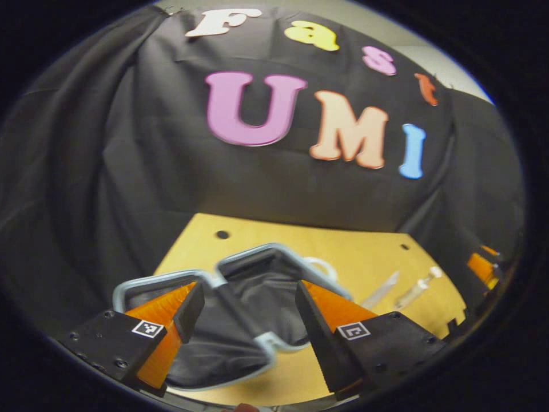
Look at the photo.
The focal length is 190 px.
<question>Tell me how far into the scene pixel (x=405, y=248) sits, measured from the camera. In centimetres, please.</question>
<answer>Maybe 69.4 centimetres.</answer>
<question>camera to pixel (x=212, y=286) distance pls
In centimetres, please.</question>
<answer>I'd say 32.8 centimetres.</answer>
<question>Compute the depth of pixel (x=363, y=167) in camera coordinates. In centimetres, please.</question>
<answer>Around 64.9 centimetres.</answer>
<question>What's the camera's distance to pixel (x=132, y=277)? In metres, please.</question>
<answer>The camera is 0.657 metres from pixel (x=132, y=277).</answer>
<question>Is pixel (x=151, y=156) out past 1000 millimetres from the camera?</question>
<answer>No</answer>
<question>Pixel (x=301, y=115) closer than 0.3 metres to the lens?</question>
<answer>No</answer>
